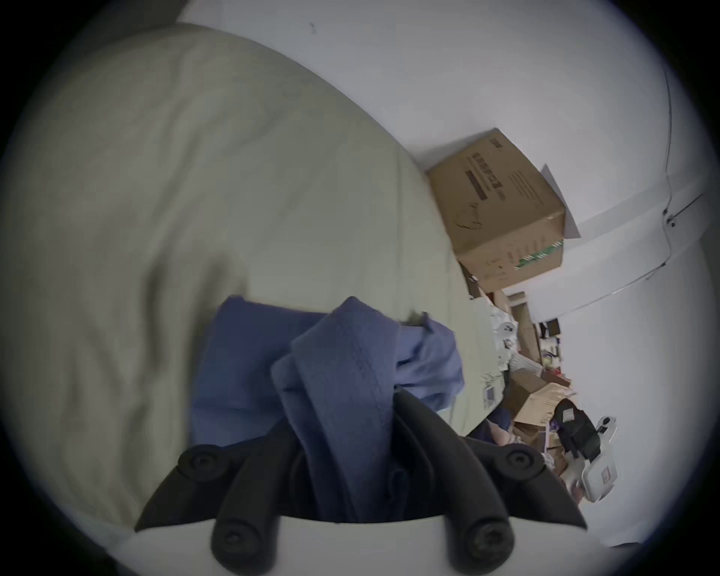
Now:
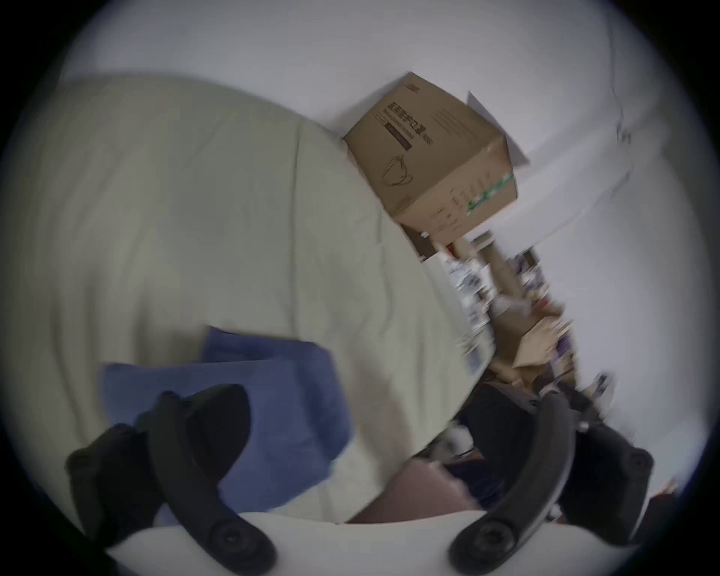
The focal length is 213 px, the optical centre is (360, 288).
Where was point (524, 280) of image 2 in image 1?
[543, 347]
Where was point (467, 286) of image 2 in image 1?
[502, 331]
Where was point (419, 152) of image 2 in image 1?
[492, 205]
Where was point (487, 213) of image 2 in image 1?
[531, 273]
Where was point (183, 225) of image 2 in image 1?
[330, 200]
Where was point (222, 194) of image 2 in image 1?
[355, 188]
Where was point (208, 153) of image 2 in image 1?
[342, 148]
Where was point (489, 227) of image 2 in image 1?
[525, 288]
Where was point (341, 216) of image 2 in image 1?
[426, 241]
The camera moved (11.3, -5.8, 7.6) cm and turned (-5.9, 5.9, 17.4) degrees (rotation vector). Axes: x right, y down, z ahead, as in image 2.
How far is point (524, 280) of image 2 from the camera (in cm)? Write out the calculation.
Match in image 1: (543, 347)
Lens distortion: too large to triangulate
Depth ~ 187.8 cm
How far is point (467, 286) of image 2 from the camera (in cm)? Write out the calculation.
Match in image 1: (502, 331)
Lens distortion: too large to triangulate
Depth ~ 65.5 cm
